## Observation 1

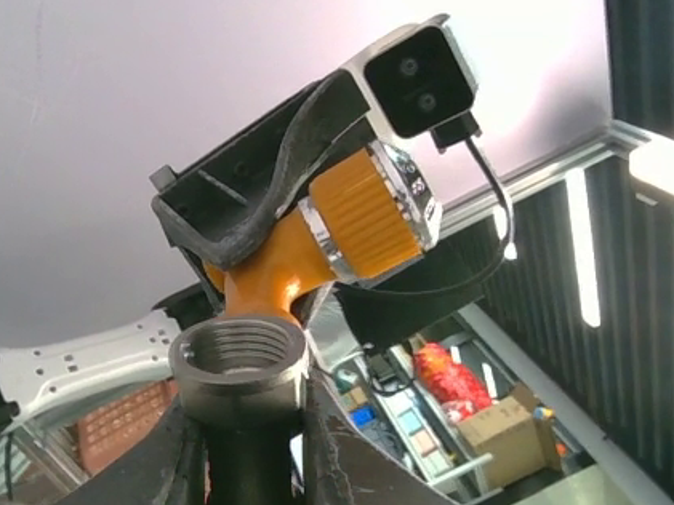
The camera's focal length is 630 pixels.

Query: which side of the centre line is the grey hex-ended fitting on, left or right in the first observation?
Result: left
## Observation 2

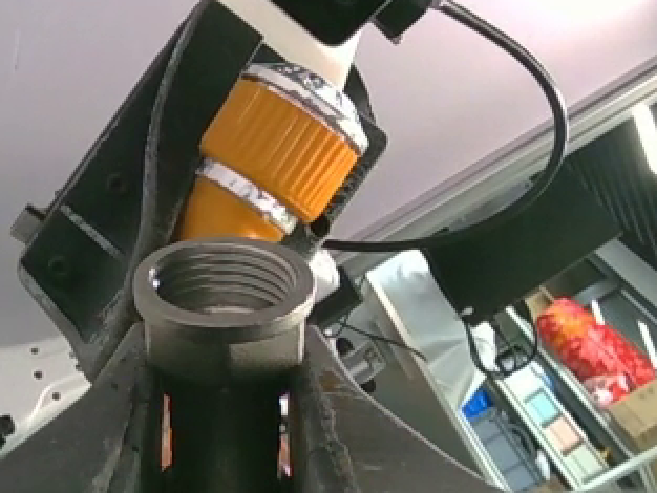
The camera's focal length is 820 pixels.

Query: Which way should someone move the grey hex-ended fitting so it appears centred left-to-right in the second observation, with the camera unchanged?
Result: right
